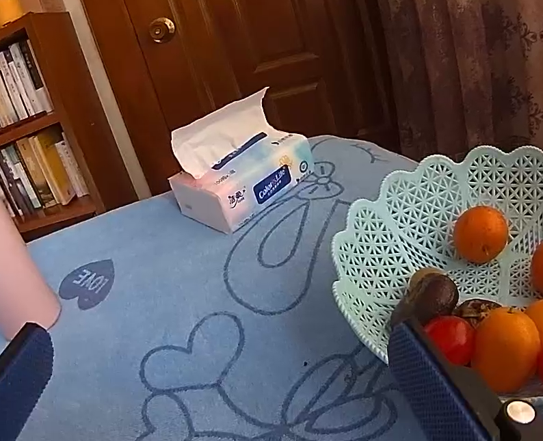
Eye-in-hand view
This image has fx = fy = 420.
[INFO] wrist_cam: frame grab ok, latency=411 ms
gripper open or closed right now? The gripper is open.
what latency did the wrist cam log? 411 ms
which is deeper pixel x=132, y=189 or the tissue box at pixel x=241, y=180 pixel x=132, y=189
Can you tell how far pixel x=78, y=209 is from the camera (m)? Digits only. 1.054
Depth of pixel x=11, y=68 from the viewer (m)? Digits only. 0.916
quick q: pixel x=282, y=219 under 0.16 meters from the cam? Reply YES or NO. NO
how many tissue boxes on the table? There is one tissue box.
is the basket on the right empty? No, it isn't
